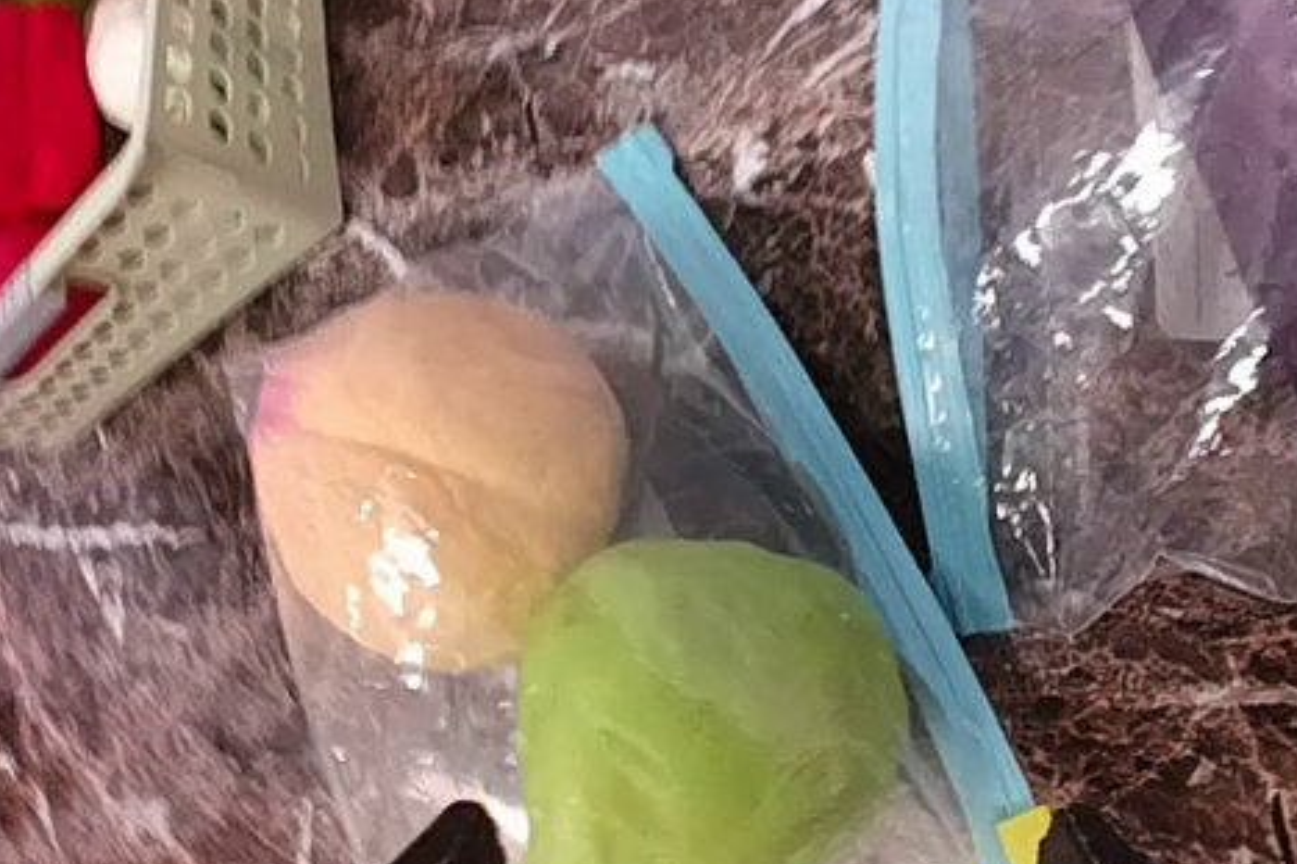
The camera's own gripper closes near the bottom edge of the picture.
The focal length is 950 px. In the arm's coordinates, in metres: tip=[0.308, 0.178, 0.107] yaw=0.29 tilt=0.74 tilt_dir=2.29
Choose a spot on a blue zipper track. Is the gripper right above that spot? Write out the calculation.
Blue zipper track: at (970, 740)
Going straight down, the gripper lands at: (899, 762)
Offset right in the image ~ 0.009 m
Offset up in the image ~ 0.001 m
Image right, in the arm's axes = (cos(yaw), sin(yaw)) = (cos(0.29), sin(0.29)) = (0.958, 0.286)
Image up, in the arm's axes = (-sin(yaw), cos(yaw)) = (-0.286, 0.958)
Move = offset right * image right + offset up * image up = 0.009 * (0.958, 0.286) + 0.001 * (-0.286, 0.958) = (0.008, 0.004) m
Goal = tip + move = (0.308, 0.178) + (0.008, 0.004) = (0.316, 0.182) m
Length of the move = sqrt(0.008**2 + 0.004**2) = 0.009 m
Lined up (within 0.02 m)? 0.009 < 0.02, so yes
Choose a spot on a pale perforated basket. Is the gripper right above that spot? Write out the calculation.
Pale perforated basket: at (218, 193)
Going straight down, the gripper lands at: (899, 762)
Offset right in the image ~ -0.177 m
Offset up in the image ~ 0.127 m
Image right, in the arm's axes = (cos(yaw), sin(yaw)) = (cos(0.29), sin(0.29)) = (0.958, 0.286)
Image up, in the arm's axes = (-sin(yaw), cos(yaw)) = (-0.286, 0.958)
Move = offset right * image right + offset up * image up = -0.177 * (0.958, 0.286) + 0.127 * (-0.286, 0.958) = (-0.206, 0.071) m
Goal = tip + move = (0.308, 0.178) + (-0.206, 0.071) = (0.102, 0.249) m
Length of the move = sqrt((-0.206)**2 + 0.071**2) = 0.218 m
Lined up (within 0.02 m)? 0.218 >= 0.02, so no
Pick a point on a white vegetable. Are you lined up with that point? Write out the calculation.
White vegetable: at (118, 18)
Going straight down, the gripper lands at: (899, 762)
Offset right in the image ~ -0.266 m
Offset up in the image ~ 0.215 m
Image right, in the arm's axes = (cos(yaw), sin(yaw)) = (cos(0.29), sin(0.29)) = (0.958, 0.286)
Image up, in the arm's axes = (-sin(yaw), cos(yaw)) = (-0.286, 0.958)
Move = offset right * image right + offset up * image up = -0.266 * (0.958, 0.286) + 0.215 * (-0.286, 0.958) = (-0.316, 0.130) m
Goal = tip + move = (0.308, 0.178) + (-0.316, 0.130) = (-0.008, 0.308) m
Length of the move = sqrt((-0.316)**2 + 0.130**2) = 0.342 m
Lined up (within 0.02 m)? 0.342 >= 0.02, so no
